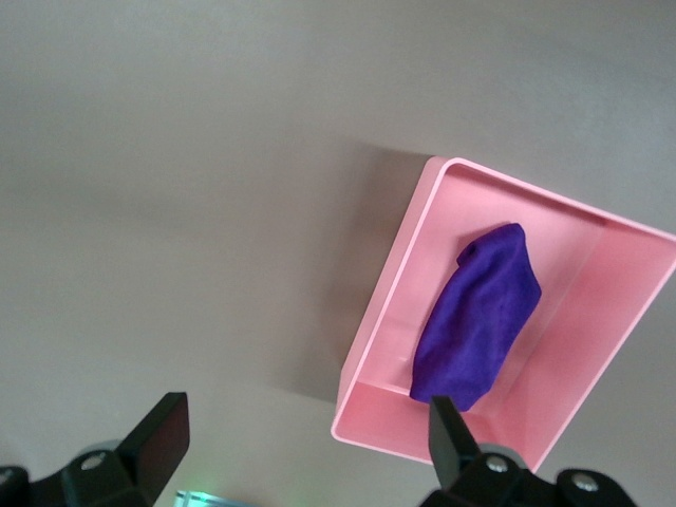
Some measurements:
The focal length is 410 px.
Prompt: What distance lies between the cloth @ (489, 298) and the tips of the gripper?
(a) 0.240 m
(b) 0.361 m
Response: (b)

